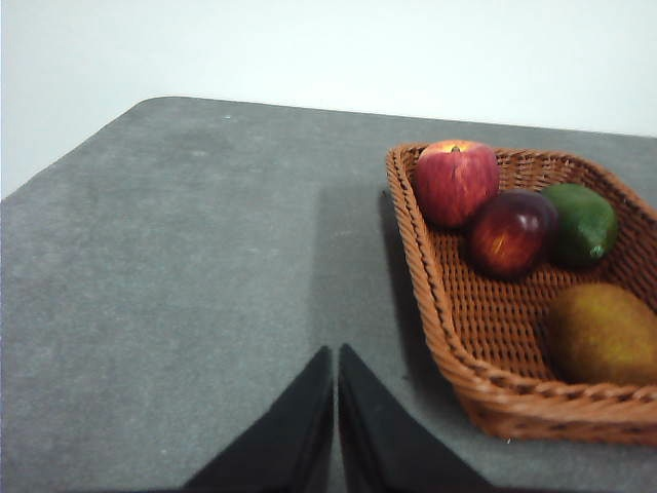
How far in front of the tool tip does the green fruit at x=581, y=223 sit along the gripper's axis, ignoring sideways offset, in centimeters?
Roughly 22 cm.
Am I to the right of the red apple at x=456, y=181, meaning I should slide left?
Nope.
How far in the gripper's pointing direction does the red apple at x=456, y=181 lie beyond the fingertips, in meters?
Roughly 0.25 m.
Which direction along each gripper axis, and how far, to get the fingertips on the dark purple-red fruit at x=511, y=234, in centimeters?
12 cm right / 3 cm down / 20 cm forward.
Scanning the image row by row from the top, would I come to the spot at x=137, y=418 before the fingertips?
Nope.
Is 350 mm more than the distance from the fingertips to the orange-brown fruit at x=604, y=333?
Yep.
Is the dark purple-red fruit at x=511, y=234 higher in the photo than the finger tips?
Yep.
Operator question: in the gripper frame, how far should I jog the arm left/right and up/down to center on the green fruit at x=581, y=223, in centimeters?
18 cm right / 3 cm down.
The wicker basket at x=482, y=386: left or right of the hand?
Right.
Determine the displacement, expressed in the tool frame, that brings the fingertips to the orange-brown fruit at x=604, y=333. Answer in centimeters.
14 cm right / 6 cm down / 11 cm forward.
